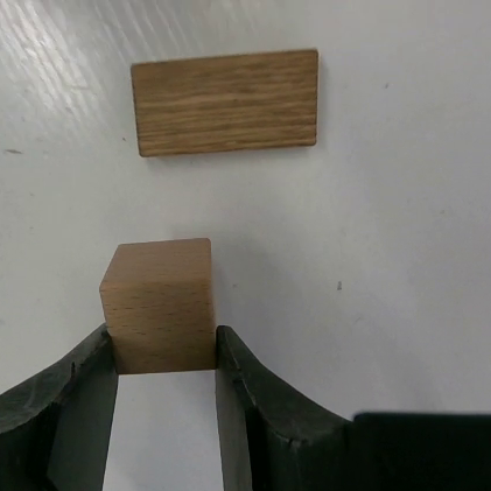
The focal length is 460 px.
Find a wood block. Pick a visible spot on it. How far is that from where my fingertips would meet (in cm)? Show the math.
Where the fingertips would meet: at (166, 334), depth ≈ 14.9 cm
Wood block: at (245, 102), depth ≈ 14.8 cm
Forward = object depth − fingertip depth = 14.8 − 14.9 = -0.1 cm
Right of the fingertips ≈ 2.5 cm
Down from the fingertips ≈ -7.5 cm
Straight-line distance = √(forward² + right² + down²) = √((-0.1)² + 2.5² + (-7.5)²) = 7.9 cm
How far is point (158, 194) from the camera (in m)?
0.175
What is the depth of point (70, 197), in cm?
17.8
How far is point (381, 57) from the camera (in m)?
0.153
